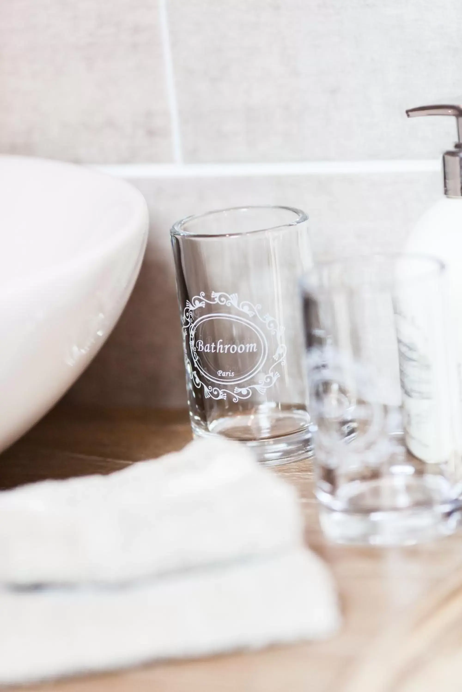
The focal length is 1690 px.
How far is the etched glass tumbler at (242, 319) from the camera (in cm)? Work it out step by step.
Edge pixels: (258, 206), (260, 461)
True size ≈ 12.5 cm
Size in the image = √((260 - 258)² + (461 - 206)²) = 255 px
Distance from the camera = focal length × true size / size in the image = 1690 × 12.5 / 255 = 82.8 cm
